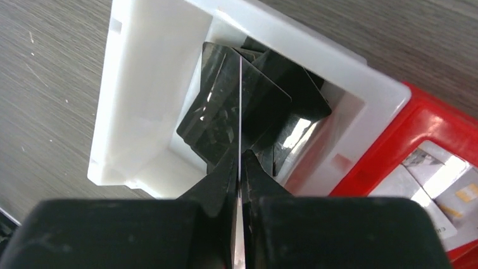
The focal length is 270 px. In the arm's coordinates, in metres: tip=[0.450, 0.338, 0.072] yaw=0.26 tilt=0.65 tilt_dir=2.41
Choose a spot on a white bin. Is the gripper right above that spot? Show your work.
White bin: pixel (137, 79)
Going straight down, the gripper lands at: (261, 129)
Error right in the image ~ -0.055 m
Error up in the image ~ 0.038 m
Image right, in the arm's axes = (cos(yaw), sin(yaw)) = (cos(0.26), sin(0.26)) = (0.966, 0.257)
Image up, in the arm's axes = (-sin(yaw), cos(yaw)) = (-0.257, 0.966)
Move = error right * image right + error up * image up = -0.055 * (0.966, 0.257) + 0.038 * (-0.257, 0.966) = (-0.063, 0.023) m
Goal = tip + move = (0.450, 0.338) + (-0.063, 0.023) = (0.387, 0.361) m
Length of the move = sqrt((-0.063)**2 + 0.023**2) = 0.067 m
Lined up (within 0.02 m)? 0.067 >= 0.02, so no
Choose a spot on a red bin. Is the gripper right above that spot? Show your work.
Red bin: pixel (435, 118)
Going straight down, the gripper lands at: (261, 129)
Error right in the image ~ 0.080 m
Error up in the image ~ 0.039 m
Image right, in the arm's axes = (cos(yaw), sin(yaw)) = (cos(0.26), sin(0.26)) = (0.966, 0.257)
Image up, in the arm's axes = (-sin(yaw), cos(yaw)) = (-0.257, 0.966)
Move = error right * image right + error up * image up = 0.080 * (0.966, 0.257) + 0.039 * (-0.257, 0.966) = (0.067, 0.058) m
Goal = tip + move = (0.450, 0.338) + (0.067, 0.058) = (0.517, 0.396) m
Length of the move = sqrt(0.067**2 + 0.058**2) = 0.089 m
Lined up (within 0.02 m)? 0.089 >= 0.02, so no
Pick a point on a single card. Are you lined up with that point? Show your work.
Single card: pixel (239, 105)
Going straight down, the gripper lands at: (261, 129)
Error right in the image ~ -0.016 m
Error up in the image ~ 0.016 m
Image right, in the arm's axes = (cos(yaw), sin(yaw)) = (cos(0.26), sin(0.26)) = (0.966, 0.257)
Image up, in the arm's axes = (-sin(yaw), cos(yaw)) = (-0.257, 0.966)
Move = error right * image right + error up * image up = -0.016 * (0.966, 0.257) + 0.016 * (-0.257, 0.966) = (-0.020, 0.011) m
Goal = tip + move = (0.450, 0.338) + (-0.020, 0.011) = (0.430, 0.349) m
Length of the move = sqrt((-0.020)**2 + 0.011**2) = 0.023 m
Lined up (within 0.02 m)? 0.023 >= 0.02, so no
